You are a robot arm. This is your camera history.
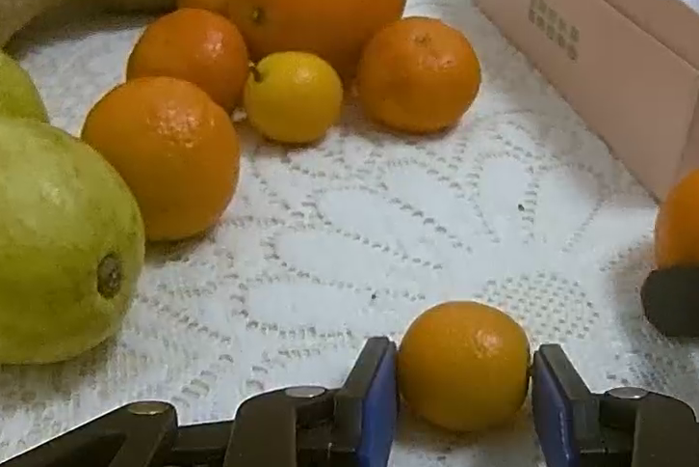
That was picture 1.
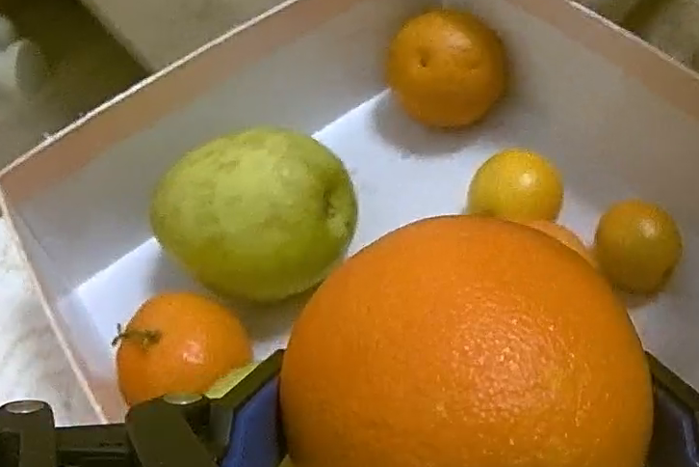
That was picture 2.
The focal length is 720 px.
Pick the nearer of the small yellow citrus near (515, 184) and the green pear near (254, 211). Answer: The green pear.
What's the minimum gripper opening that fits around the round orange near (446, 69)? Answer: 4.9 centimetres.
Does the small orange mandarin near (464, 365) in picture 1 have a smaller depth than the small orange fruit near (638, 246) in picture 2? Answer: Yes.
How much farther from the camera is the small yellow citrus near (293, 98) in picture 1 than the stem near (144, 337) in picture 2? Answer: 4.0 centimetres.
